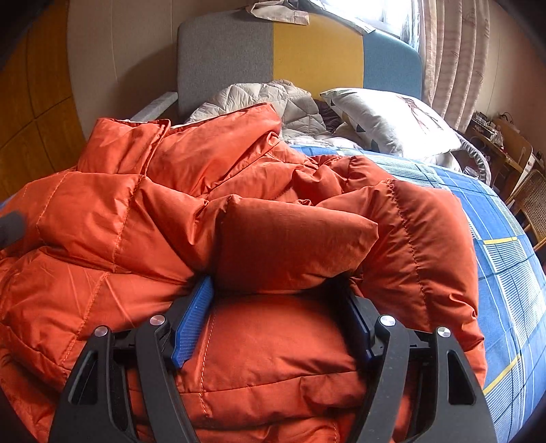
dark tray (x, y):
Dark tray not visible.
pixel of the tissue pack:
Not in frame.
white quilted blanket position in the image:
(296, 109)
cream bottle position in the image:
Can't see any cream bottle.
